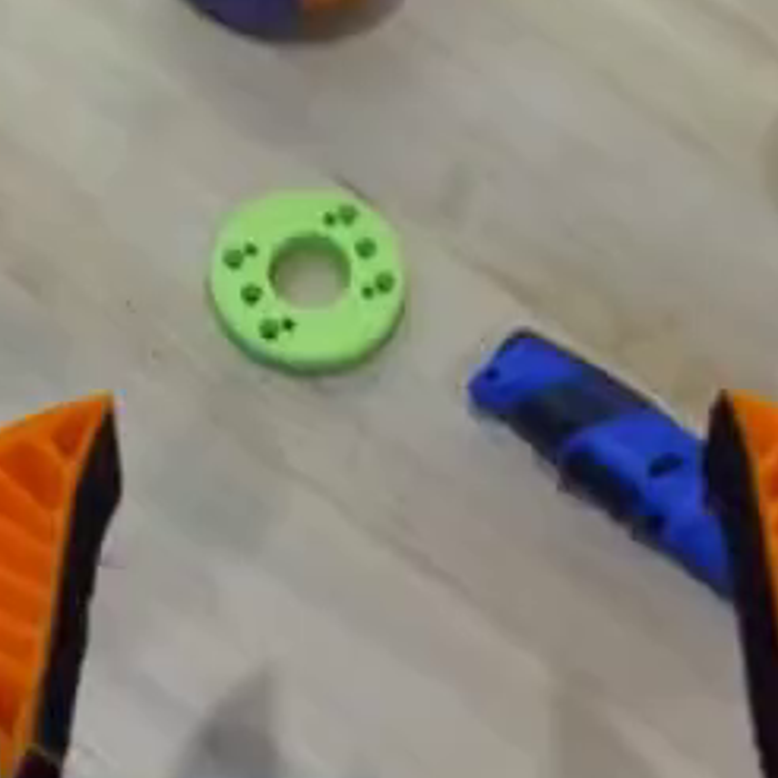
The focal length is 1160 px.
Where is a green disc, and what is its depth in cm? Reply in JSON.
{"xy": [298, 339], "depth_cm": 51.5}
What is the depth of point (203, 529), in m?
0.501
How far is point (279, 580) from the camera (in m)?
0.498
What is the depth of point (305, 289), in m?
0.543
